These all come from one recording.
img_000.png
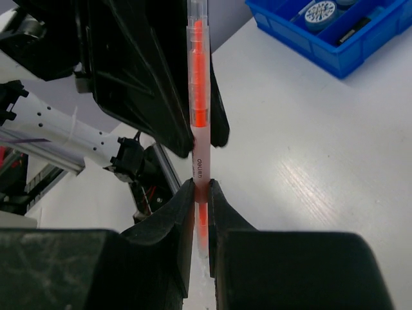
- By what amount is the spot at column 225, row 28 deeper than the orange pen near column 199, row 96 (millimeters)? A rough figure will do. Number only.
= 674
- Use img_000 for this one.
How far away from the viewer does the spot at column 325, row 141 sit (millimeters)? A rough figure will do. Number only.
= 473
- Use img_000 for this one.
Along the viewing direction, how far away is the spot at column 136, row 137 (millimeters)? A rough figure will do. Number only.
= 764
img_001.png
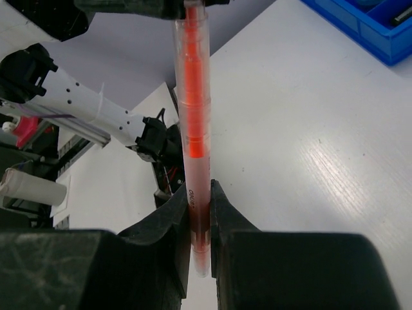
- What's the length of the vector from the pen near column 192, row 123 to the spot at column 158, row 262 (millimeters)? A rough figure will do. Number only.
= 55
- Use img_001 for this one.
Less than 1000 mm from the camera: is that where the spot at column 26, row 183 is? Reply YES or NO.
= YES
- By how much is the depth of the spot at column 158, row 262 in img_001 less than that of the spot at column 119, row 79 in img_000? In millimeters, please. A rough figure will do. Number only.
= 98
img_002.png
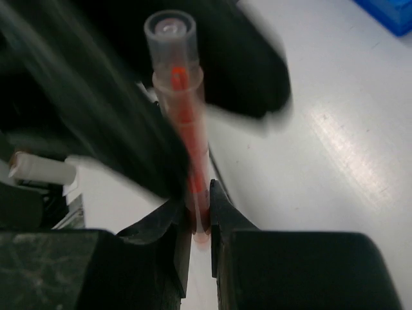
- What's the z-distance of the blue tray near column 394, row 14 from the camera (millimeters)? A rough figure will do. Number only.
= 394
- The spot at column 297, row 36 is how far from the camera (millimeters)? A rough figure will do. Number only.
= 556
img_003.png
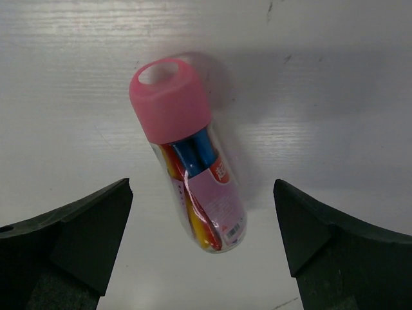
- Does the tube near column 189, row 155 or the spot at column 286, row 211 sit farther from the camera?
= tube near column 189, row 155
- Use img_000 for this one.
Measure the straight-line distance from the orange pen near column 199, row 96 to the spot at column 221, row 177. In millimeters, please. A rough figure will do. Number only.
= 453
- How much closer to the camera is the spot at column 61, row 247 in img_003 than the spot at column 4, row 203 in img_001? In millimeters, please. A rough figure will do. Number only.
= 2055
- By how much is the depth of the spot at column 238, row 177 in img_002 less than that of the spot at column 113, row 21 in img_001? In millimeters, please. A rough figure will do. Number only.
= 90
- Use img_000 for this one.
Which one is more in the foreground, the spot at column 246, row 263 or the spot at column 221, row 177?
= spot at column 246, row 263
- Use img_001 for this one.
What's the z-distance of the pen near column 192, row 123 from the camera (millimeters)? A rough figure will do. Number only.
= 94
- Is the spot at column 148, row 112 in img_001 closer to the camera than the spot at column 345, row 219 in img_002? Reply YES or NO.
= NO
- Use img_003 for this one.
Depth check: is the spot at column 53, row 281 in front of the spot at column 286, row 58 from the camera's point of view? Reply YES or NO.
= YES
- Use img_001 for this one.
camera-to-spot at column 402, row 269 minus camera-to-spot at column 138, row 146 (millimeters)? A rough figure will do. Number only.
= -197
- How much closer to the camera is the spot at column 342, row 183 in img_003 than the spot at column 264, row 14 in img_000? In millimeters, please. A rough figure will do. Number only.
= 405
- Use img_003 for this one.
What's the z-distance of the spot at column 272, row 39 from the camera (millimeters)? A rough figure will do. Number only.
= 155
